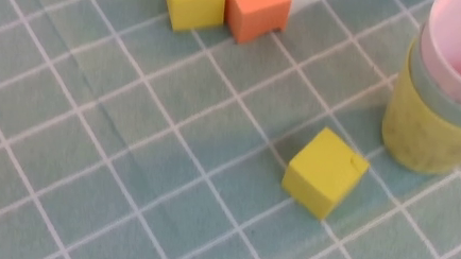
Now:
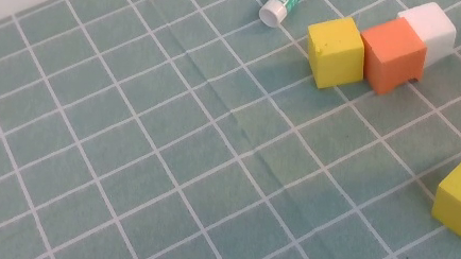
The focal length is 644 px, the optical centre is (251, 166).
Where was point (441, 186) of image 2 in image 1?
[292, 164]
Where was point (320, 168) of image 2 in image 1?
[169, 126]
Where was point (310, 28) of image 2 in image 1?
out of view
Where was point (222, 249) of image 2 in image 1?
[55, 218]
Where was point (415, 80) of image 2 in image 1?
[279, 29]
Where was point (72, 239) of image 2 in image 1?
out of view
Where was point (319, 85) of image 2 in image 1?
[174, 27]
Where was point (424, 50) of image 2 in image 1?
[289, 2]
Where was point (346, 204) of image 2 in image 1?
[195, 170]
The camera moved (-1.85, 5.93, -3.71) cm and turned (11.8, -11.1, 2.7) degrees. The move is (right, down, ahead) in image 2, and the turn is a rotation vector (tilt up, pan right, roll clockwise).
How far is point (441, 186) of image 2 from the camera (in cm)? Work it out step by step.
Match in image 1: (292, 164)
Lens distortion: small
Corrected for the turn = (292, 164) rotated by (-11.8, 11.1, -2.7) degrees = (426, 296)
Shift in y = 296 - 186 = 110 px
Pixels from centre = 296 - 166 = 130 px
Depth = (focal length * move down - pixels from centre * move ahead) / shift = (644 * 5.93 - 130 * (-3.71)) / 110 = (3818.92 - (-482.3)) / 110 = 4301.22 / 110 = 39.1 cm
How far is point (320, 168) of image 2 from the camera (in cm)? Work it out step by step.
Match in image 1: (169, 126)
Lens distortion: small
Corrected for the turn = (169, 126) rotated by (-11.8, 11.1, -2.7) degrees = (296, 261)
Shift in y = 261 - 168 = 93 px
Pixels from centre = 261 - 166 = 95 px
Depth = (focal length * move down - pixels from centre * move ahead) / shift = (644 * 5.93 - 95 * (-3.71)) / 93 = (3818.92 - (-352.45)) / 93 = 4171.37 / 93 = 44.9 cm
